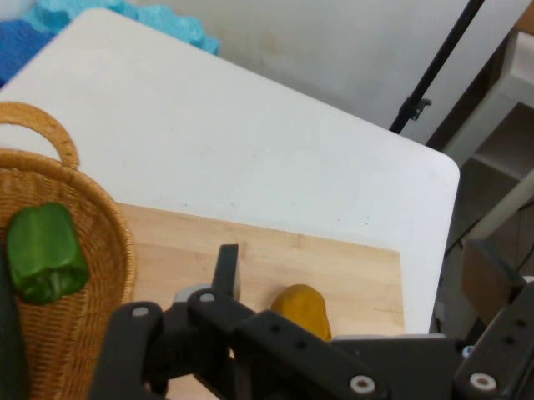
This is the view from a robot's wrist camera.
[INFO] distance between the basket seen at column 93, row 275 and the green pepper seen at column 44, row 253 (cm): 6.8
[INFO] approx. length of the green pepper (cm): 9.0
